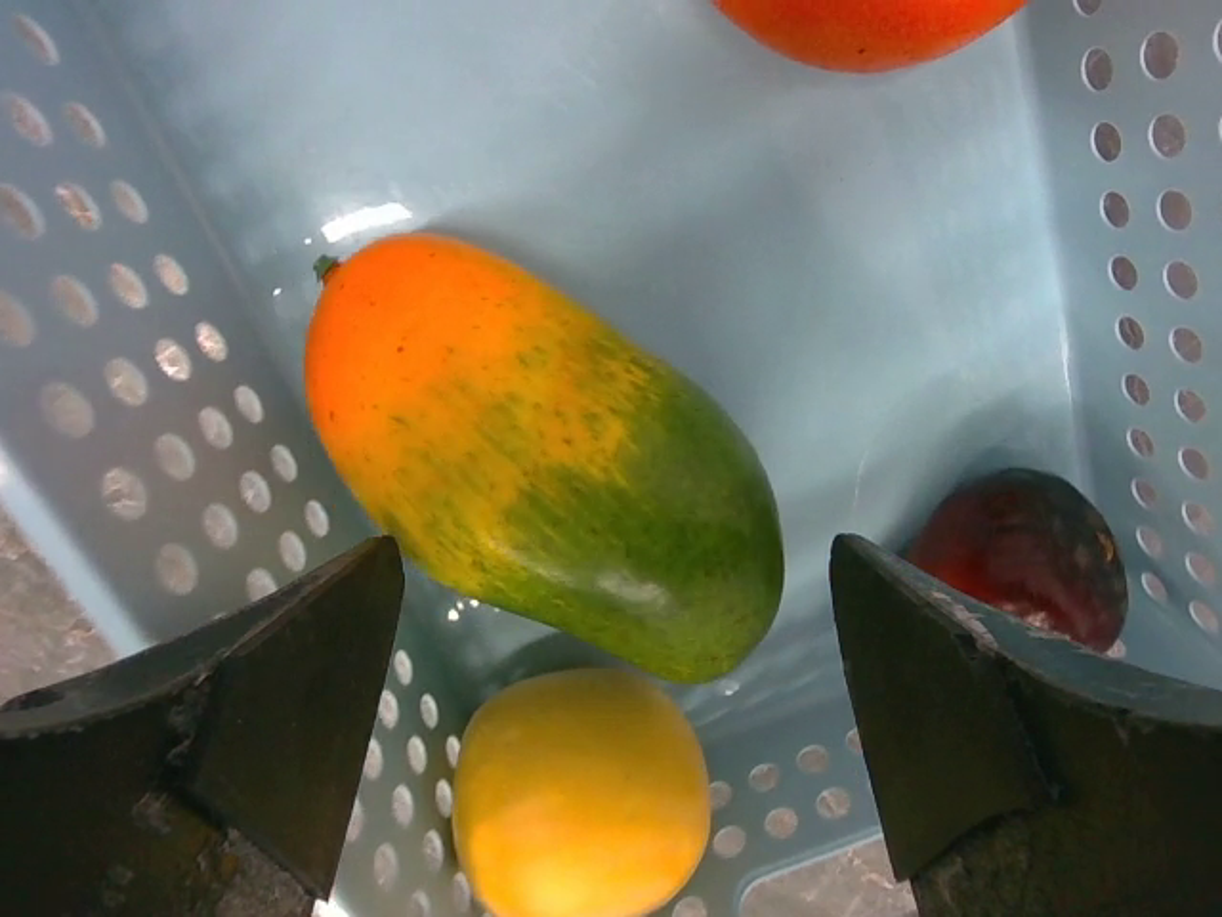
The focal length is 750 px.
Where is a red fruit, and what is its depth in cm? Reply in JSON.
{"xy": [1016, 539], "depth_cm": 17.7}
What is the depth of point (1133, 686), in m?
0.08
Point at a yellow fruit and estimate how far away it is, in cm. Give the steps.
Position in the image: (583, 778)
Edge pixels: (455, 792), (707, 792)
Size in the image = 707 - 455 = 252 px
Real size: about 5.8 cm
Distance from the camera = focal length * real size / size in the image = 750 * 5.8 / 252 = 17.3 cm
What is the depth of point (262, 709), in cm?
9.2
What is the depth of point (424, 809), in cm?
16.8
